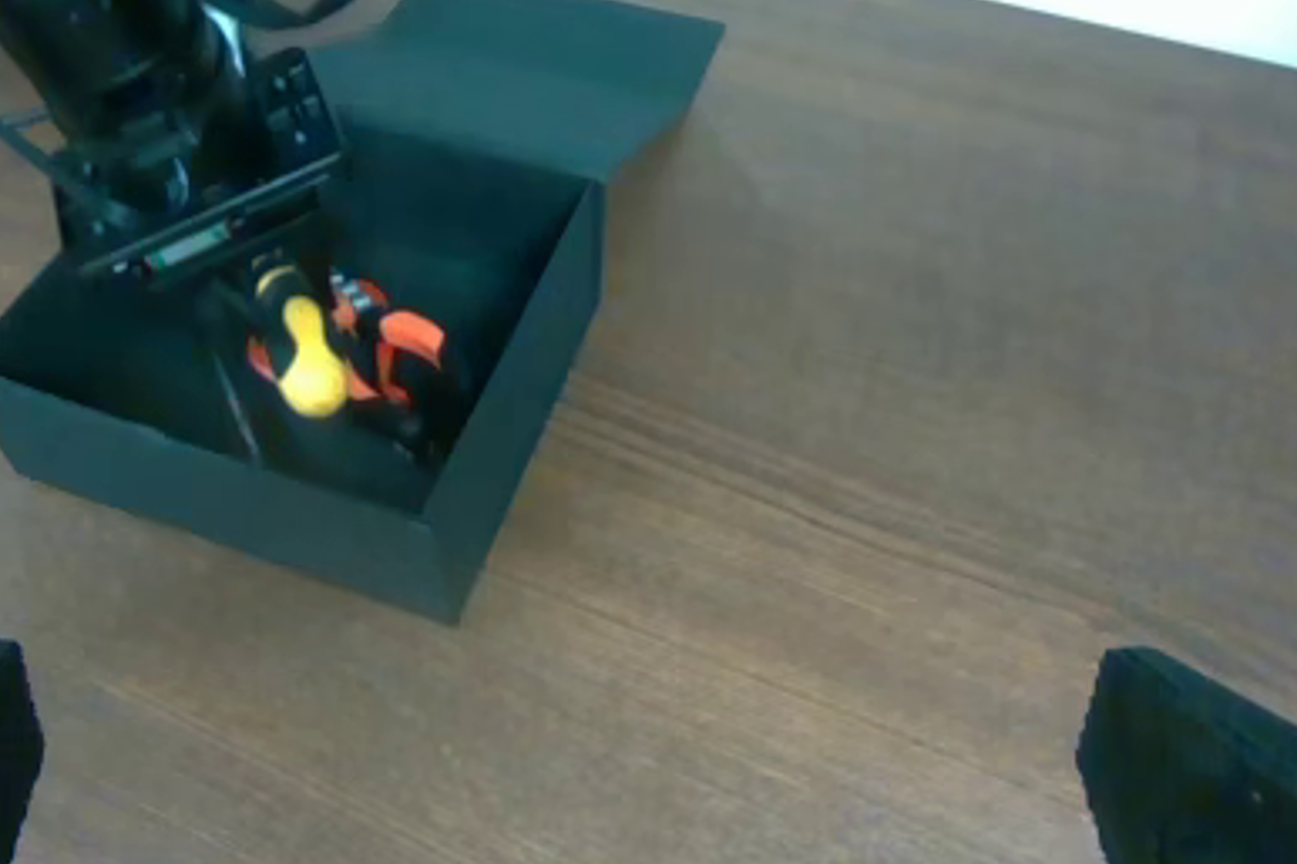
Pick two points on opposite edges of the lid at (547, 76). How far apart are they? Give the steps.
True span ≈ 20.3 cm
Opposite edges: (365, 37), (683, 106)
Apparent span = √((683 - 365)² + (106 - 37)²) = 325 px
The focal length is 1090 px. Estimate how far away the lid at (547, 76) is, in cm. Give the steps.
Distance = focal length × true span / apparent span = 1090 × 20.3 / 325 = 68.1 cm
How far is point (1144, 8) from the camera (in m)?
0.67
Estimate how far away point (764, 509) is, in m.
0.46
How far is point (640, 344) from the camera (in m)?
0.52
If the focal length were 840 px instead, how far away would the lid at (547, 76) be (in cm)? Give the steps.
Distance = focal length × true span / apparent span = 840 × 20.3 / 325 = 52.5 cm
